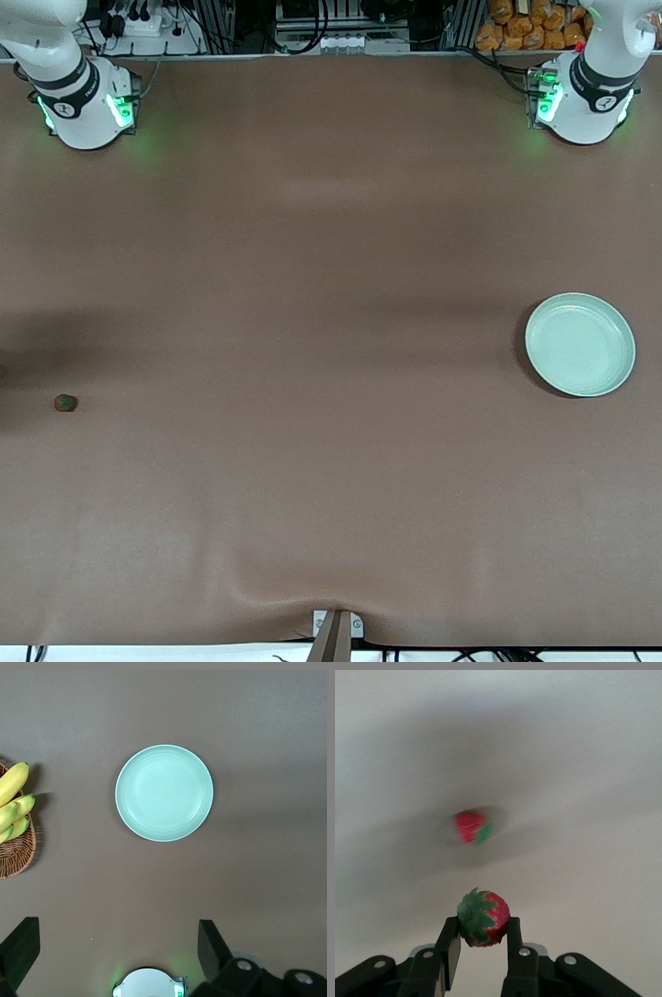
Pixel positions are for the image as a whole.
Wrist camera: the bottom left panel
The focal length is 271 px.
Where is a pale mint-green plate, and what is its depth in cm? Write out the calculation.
Pixel: (164, 793)
Edges: (115, 793), (213, 793)
Span in the image = 213 − 115 = 98 px
Physical span ≈ 20.1 cm
Distance from the camera = focal length × physical span / span in the image = 271 × 20.1 / 98 = 55.6 cm
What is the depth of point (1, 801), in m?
0.51
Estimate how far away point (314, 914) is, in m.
0.65
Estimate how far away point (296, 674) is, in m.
0.51
